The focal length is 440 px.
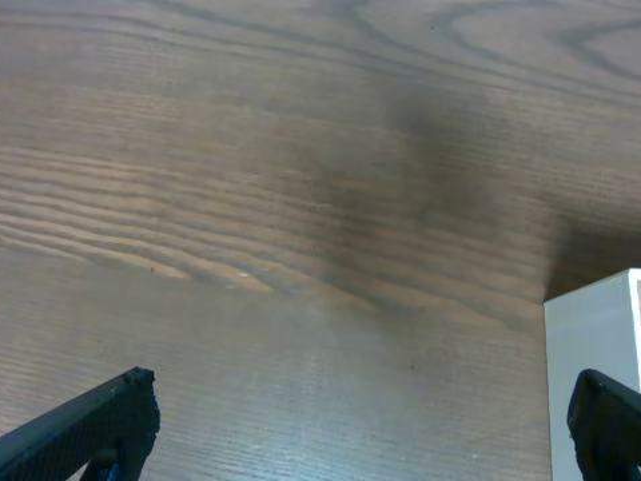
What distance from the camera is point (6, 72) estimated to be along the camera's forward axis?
38.6cm

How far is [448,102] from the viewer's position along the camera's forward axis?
13.38 inches

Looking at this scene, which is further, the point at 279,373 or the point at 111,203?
the point at 111,203

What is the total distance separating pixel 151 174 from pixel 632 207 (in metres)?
0.364

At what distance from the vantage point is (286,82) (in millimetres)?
359

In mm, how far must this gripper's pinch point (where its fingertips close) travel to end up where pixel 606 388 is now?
50

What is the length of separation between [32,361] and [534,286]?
0.349 meters

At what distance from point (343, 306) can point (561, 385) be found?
0.146 metres

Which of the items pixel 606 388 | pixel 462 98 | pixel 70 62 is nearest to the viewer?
pixel 606 388

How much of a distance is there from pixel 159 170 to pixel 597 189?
0.333 metres

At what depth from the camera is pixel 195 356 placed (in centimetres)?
30.1

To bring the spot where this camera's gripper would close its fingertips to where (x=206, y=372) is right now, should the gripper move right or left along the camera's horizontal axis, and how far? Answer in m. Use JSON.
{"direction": "left", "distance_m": 0.083}

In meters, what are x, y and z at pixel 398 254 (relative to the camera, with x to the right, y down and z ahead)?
(0.056, 0.010, 0.308)

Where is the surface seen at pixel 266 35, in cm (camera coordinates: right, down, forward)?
(-4.5, -17.5, 37.4)

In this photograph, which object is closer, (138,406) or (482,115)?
(138,406)

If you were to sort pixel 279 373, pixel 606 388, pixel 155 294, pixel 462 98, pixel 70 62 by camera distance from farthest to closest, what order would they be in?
pixel 70 62 → pixel 462 98 → pixel 155 294 → pixel 279 373 → pixel 606 388

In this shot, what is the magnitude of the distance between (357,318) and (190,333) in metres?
0.115

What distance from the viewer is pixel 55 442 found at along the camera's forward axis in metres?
0.072

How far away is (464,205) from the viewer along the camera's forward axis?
31.4 cm

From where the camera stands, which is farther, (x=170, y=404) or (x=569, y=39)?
(x=569, y=39)

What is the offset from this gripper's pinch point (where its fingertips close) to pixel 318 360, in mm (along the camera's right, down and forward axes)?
(-8, 46, 197)

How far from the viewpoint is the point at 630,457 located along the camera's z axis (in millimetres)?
66

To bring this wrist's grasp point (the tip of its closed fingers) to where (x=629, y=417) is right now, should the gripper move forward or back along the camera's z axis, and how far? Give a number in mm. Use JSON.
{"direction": "back", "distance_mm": 27}

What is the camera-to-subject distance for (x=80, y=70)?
38.0 cm

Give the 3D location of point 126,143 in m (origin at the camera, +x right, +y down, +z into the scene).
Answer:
(-0.152, -0.076, 0.355)

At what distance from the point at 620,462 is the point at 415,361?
0.722 ft

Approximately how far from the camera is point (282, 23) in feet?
1.236
